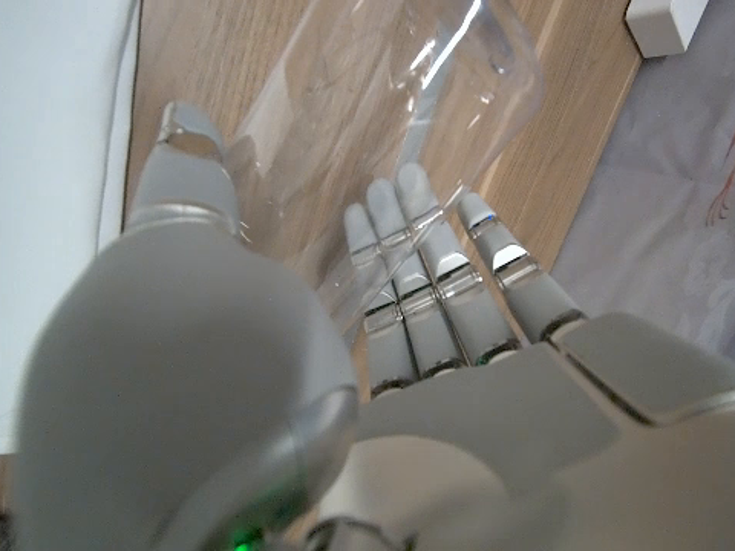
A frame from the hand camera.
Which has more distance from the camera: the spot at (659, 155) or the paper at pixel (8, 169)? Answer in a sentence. The farther one is the spot at (659, 155).
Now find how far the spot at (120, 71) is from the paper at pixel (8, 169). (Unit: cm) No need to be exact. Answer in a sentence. It comes to 7 cm.
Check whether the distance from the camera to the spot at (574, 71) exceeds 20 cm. yes
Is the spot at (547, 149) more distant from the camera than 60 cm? no
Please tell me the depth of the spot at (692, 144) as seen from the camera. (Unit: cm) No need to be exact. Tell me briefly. 33 cm from the camera.
